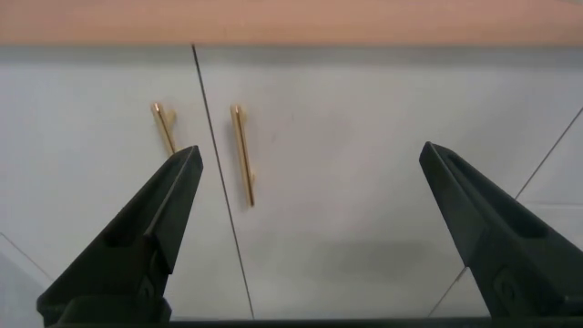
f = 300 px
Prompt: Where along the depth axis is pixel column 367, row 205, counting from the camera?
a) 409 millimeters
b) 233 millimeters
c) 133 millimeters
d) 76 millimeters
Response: a

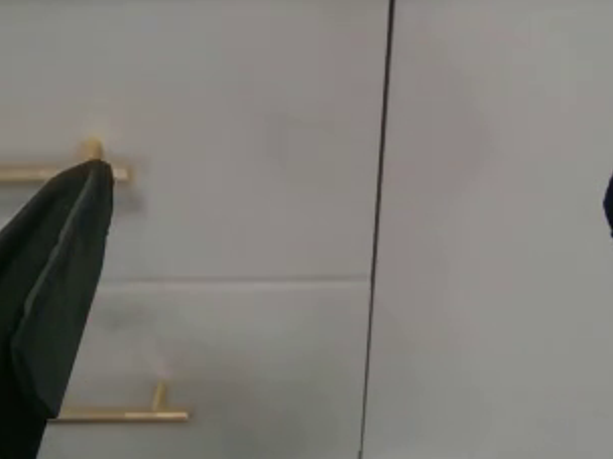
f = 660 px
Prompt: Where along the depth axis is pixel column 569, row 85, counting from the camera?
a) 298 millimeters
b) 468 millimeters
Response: a

